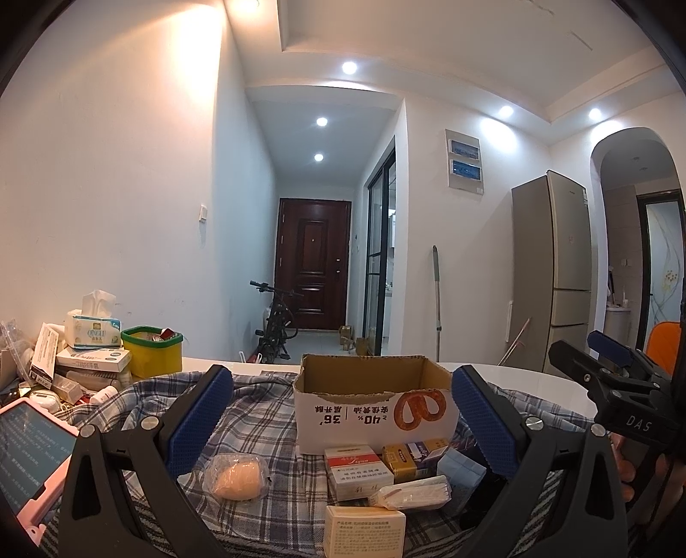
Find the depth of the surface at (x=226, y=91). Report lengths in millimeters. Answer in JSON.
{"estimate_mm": 1198}
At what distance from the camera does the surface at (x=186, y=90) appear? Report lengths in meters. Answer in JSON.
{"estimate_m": 0.770}
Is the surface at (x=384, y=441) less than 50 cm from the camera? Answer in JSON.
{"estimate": true}
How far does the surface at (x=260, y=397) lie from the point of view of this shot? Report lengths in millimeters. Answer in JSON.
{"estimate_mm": 424}
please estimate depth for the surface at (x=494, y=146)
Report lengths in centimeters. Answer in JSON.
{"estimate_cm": 170.7}
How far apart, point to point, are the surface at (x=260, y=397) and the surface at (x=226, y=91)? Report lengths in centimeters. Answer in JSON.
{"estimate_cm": 174.7}
